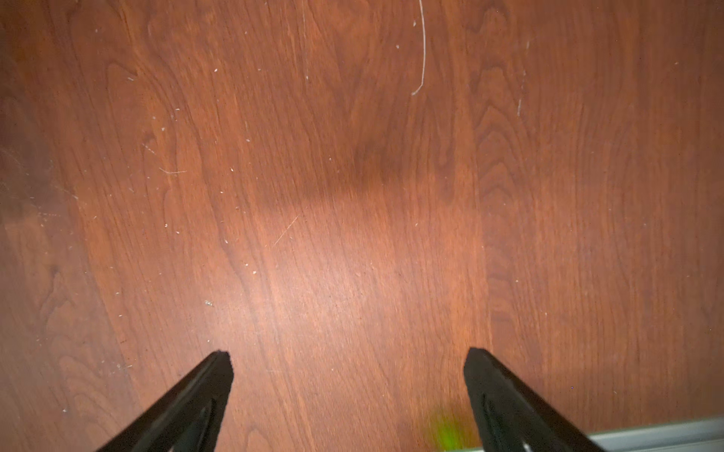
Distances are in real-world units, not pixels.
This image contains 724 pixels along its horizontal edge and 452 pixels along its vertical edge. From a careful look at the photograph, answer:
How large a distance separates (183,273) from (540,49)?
292mm

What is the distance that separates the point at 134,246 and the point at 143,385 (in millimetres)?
115

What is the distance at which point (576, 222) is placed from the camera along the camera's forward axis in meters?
0.181

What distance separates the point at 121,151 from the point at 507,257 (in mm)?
291

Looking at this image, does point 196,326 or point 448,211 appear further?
point 196,326

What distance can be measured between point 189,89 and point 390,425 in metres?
0.289

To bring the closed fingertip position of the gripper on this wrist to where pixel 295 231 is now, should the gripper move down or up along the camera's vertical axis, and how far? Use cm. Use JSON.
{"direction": "up", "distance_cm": 4.5}

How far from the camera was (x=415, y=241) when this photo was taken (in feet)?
0.614

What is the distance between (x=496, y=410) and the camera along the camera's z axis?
8.4 cm

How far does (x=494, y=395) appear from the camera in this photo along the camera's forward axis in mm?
84

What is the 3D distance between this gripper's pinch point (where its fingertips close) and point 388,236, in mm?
105

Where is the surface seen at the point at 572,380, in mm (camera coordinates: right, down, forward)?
(177, 118, 203)

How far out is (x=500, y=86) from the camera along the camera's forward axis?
0.167 metres

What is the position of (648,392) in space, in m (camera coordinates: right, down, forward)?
(0.237, 0.126, 0.203)

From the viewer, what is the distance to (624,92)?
0.544 feet

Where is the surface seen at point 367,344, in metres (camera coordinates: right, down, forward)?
(0.013, 0.091, 0.203)

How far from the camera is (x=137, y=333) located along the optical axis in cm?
20.9

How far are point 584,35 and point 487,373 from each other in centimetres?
20.2

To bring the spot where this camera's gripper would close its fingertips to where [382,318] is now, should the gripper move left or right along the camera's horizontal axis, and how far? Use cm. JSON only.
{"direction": "right", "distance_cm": 2.3}

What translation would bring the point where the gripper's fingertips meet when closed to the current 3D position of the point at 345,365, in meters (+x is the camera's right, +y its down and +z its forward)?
(-0.005, 0.058, 0.112)

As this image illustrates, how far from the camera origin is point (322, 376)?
0.689 ft

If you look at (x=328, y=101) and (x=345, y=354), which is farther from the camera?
(x=345, y=354)

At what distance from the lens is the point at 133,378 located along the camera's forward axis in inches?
8.52

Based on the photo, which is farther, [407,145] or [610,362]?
[610,362]

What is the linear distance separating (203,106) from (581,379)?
346 mm
